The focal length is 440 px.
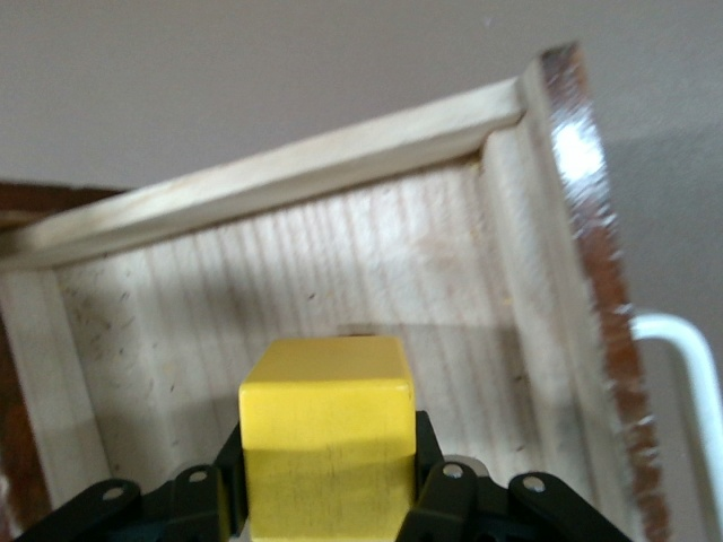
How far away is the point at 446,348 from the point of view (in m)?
0.182

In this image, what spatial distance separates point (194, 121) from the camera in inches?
12.74

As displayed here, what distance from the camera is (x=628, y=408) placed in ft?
0.414

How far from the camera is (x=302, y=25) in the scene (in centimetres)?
29.5

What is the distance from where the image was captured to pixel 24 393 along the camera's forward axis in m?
0.179

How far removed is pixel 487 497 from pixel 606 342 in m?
0.055

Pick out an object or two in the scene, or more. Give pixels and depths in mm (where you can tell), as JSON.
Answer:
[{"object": "tray floor", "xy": [226, 305], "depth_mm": 198}, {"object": "white handle", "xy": [699, 395]}, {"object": "yellow block", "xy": [328, 446], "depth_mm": 118}]

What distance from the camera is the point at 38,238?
6.59 inches

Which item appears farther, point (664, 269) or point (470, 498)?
point (664, 269)

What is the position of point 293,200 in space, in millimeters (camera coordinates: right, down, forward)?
(-30, -30, 184)

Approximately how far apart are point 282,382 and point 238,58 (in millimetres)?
269

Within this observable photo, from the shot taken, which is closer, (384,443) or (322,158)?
(384,443)

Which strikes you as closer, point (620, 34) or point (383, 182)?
point (383, 182)

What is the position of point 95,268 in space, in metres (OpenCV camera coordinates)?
(-0.129, -0.002, 0.208)

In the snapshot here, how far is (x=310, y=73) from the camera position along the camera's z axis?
0.298 meters

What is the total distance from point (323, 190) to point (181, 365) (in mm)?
107

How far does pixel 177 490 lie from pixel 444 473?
6.7cm

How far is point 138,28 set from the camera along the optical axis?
12.47 inches
